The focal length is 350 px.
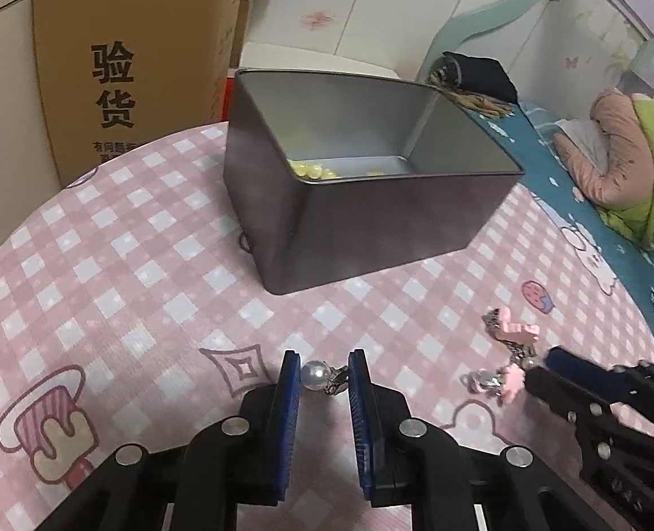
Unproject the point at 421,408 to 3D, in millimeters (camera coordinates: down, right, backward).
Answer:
(65, 43, -147)

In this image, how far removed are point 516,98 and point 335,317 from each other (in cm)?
144.5

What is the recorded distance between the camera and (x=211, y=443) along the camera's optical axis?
0.07 m

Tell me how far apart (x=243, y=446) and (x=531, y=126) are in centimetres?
177.3

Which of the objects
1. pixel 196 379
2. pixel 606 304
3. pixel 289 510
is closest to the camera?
pixel 289 510

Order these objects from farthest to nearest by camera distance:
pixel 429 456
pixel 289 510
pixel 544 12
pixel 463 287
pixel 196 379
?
pixel 544 12, pixel 463 287, pixel 196 379, pixel 289 510, pixel 429 456

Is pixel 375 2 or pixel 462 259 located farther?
pixel 375 2

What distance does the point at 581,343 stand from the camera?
202mm

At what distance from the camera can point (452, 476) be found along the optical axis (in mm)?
61

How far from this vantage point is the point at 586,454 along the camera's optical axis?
10.6cm

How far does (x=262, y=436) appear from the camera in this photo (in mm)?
79

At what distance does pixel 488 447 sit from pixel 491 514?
0.314 feet

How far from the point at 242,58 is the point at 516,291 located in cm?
118.5

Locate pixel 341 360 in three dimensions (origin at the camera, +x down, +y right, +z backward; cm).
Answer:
(4.2, 0.6, -15.2)

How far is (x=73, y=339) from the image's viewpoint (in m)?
0.12

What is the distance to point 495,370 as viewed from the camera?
17.0 centimetres

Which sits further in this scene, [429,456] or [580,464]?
[580,464]

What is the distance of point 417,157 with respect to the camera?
25.3 cm

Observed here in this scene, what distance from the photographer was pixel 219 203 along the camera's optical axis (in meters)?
0.19

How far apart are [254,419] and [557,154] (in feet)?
5.45

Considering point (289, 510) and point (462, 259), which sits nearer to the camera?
point (289, 510)

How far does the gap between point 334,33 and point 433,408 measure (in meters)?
1.45

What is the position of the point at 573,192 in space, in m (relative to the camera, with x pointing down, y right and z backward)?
(-0.287, 0.946, -1.088)
